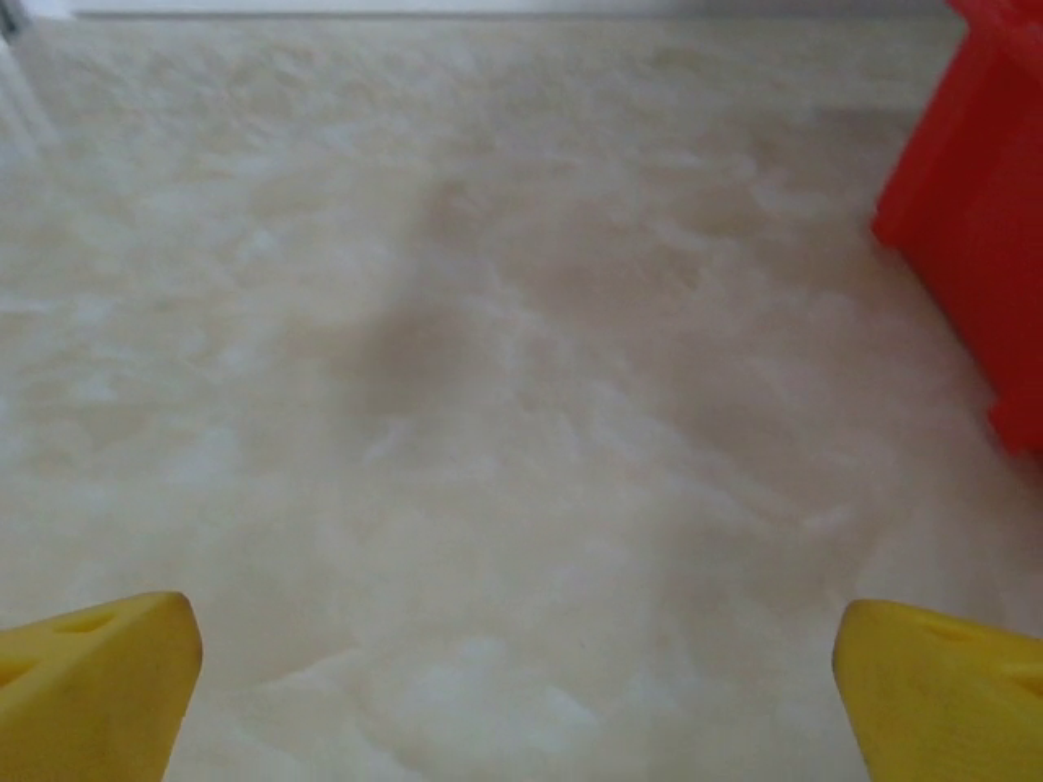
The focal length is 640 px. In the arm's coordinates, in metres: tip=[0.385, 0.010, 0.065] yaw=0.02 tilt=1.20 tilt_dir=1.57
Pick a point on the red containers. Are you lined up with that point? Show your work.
Red containers: pixel (986, 212)
Spot straight below the gripper: (504, 732)
Gap right in the picture ~ 0.144 m
Gap up in the picture ~ 0.135 m
Picture right, in the arm's axes = (cos(yaw), sin(yaw)) = (cos(0.02), sin(0.02)) = (1.000, 0.020)
Picture up, in the arm's axes = (-sin(yaw), cos(yaw)) = (-0.020, 1.000)
Move = gap right * picture right + gap up * picture up = 0.144 * (1.000, 0.020) + 0.135 * (-0.020, 1.000) = (0.141, 0.138) m
Goal = tip + move = (0.385, 0.010) + (0.141, 0.138) = (0.526, 0.148) m
Length of the move = sqrt(0.141**2 + 0.138**2) = 0.197 m
Lined up (within 0.02 m)? 0.197 >= 0.02, so no
